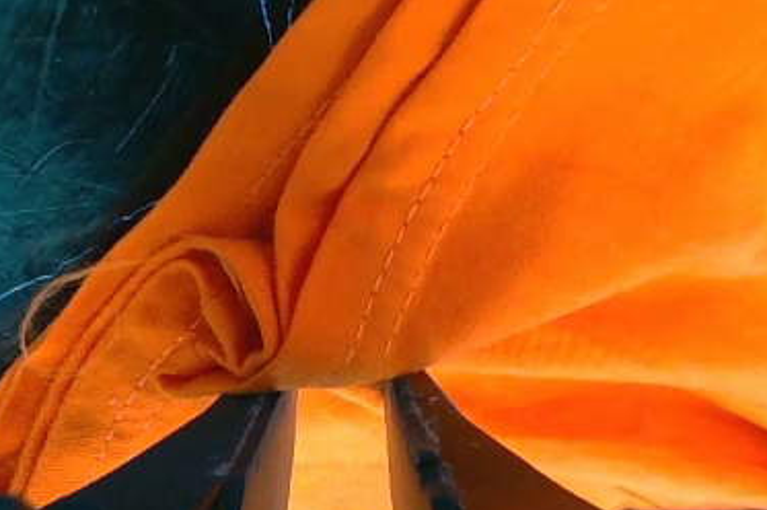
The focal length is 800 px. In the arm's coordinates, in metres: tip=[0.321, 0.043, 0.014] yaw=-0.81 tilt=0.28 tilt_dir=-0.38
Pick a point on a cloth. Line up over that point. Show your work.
Cloth: pixel (624, 144)
Spot straight below the gripper: (335, 369)
Gap right in the picture ≈ 0.047 m
Gap up in the picture ≈ 0.044 m
Picture right, in the arm's axes = (cos(yaw), sin(yaw)) = (cos(-0.81), sin(-0.81)) = (0.689, -0.724)
Picture up, in the arm's axes = (-sin(yaw), cos(yaw)) = (0.724, 0.689)
Move = gap right × picture right + gap up × picture up = 0.047 × (0.689, -0.724) + 0.044 × (0.724, 0.689) = (0.064, -0.004) m
Target = tip + move = (0.321, 0.043) + (0.064, -0.004) = (0.385, 0.039) m
Length of the move = √(0.064² + (-0.004)²) = 0.064 m
Lined up already (within 0.02 m)? 0.064 ≥ 0.02, so no
